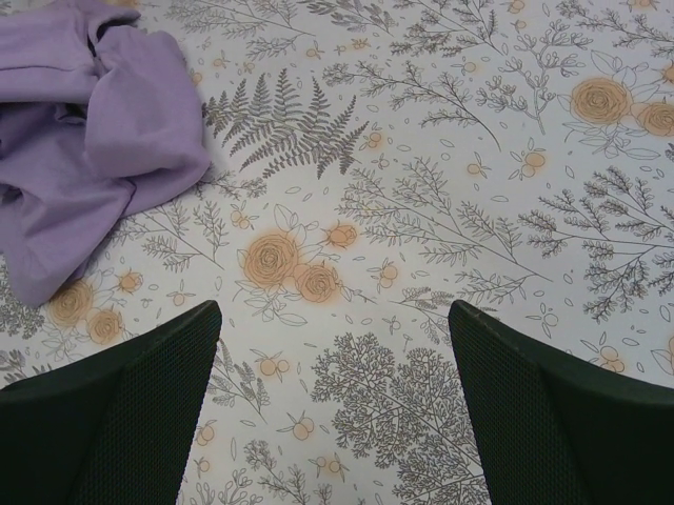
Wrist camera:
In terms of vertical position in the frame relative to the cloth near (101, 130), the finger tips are further down.
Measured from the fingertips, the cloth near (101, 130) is 9.7 in away.
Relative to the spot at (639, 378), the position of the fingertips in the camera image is higher.
